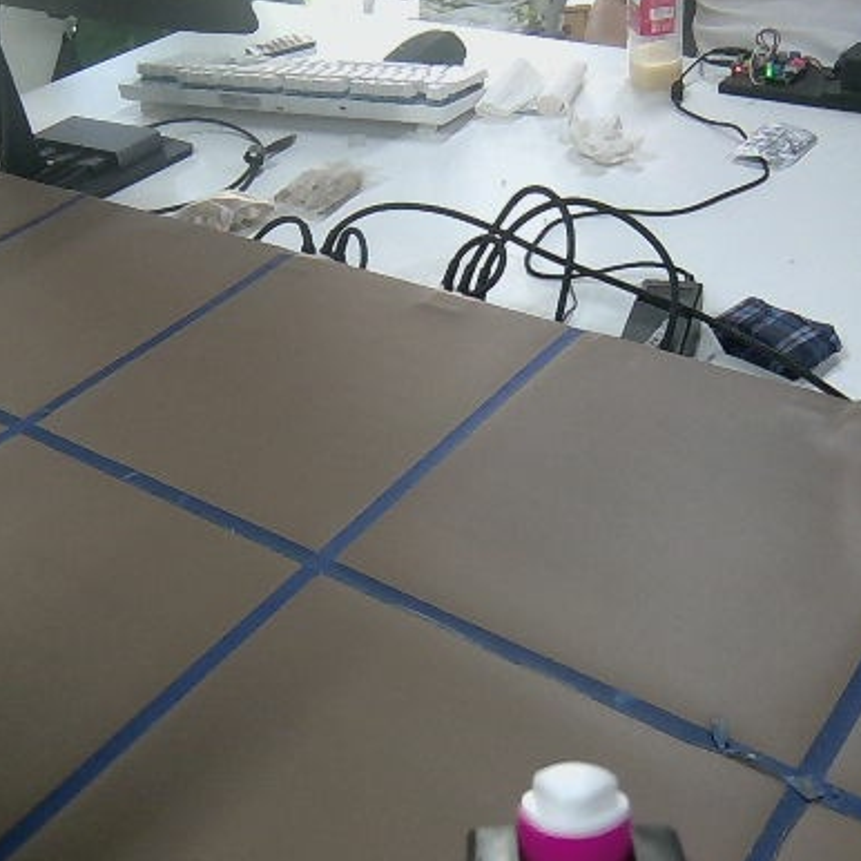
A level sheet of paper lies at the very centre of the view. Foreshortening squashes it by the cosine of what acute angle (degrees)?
54 degrees
